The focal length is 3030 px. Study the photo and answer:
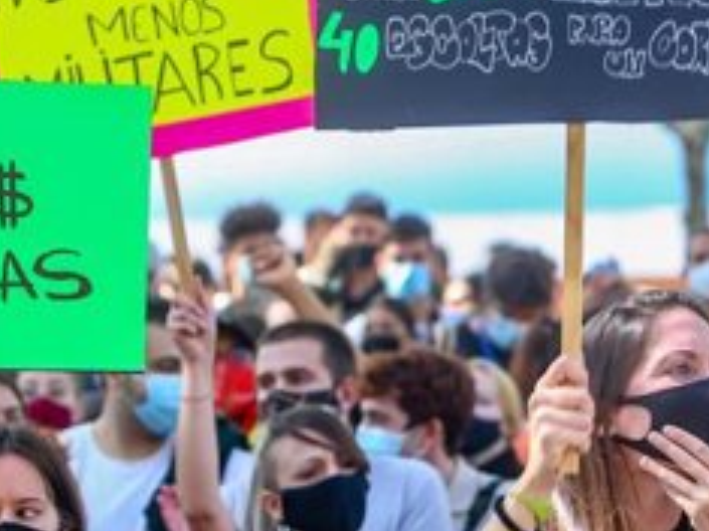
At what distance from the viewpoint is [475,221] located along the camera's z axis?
98.5 ft

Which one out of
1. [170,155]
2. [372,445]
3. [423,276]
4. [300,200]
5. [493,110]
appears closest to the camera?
[493,110]

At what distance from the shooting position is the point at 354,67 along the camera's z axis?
5.45m

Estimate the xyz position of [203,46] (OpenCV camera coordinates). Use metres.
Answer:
(-0.36, -0.52, 7.24)

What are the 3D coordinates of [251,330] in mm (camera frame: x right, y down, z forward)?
(-350, 222, 10400)

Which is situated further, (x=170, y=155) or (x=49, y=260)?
(x=170, y=155)

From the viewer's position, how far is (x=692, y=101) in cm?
538

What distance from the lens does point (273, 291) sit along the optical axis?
1041cm

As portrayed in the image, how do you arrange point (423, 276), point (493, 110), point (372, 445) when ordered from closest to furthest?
point (493, 110), point (372, 445), point (423, 276)

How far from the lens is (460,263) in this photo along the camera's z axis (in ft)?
99.3

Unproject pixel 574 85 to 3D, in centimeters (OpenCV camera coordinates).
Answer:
(39, -32, 541)

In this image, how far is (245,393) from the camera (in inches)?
399

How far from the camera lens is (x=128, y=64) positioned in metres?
7.27

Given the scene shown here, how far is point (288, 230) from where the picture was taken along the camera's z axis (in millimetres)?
26832

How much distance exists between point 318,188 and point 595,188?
2.95 metres

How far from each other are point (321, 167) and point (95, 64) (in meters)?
23.7

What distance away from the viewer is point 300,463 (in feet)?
22.8

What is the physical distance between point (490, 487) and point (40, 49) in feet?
5.80

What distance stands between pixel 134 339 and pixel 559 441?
3.88 feet

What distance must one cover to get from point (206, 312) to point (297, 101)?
0.80m

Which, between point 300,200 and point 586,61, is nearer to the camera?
point 586,61

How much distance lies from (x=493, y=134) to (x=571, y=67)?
26.3m
